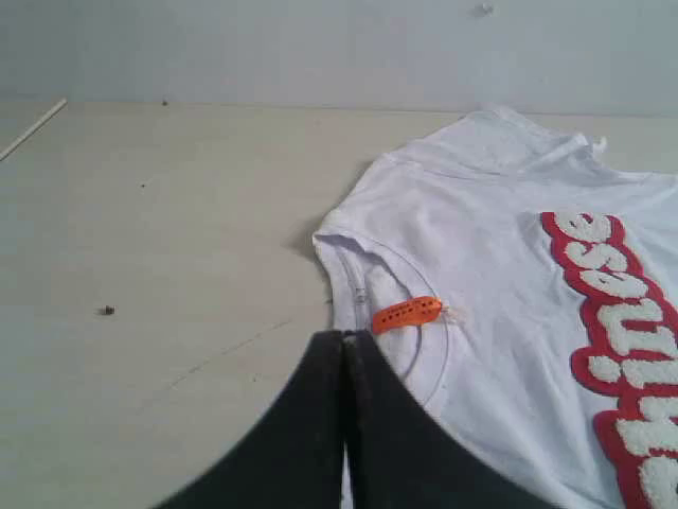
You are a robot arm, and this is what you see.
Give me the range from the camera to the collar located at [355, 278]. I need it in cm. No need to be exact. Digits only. 40
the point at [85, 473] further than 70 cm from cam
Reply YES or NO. NO
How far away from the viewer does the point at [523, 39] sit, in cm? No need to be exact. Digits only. 63
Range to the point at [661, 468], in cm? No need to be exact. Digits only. 28
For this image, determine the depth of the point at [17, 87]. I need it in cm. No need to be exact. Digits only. 68
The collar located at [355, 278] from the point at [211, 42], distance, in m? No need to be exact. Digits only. 0.39
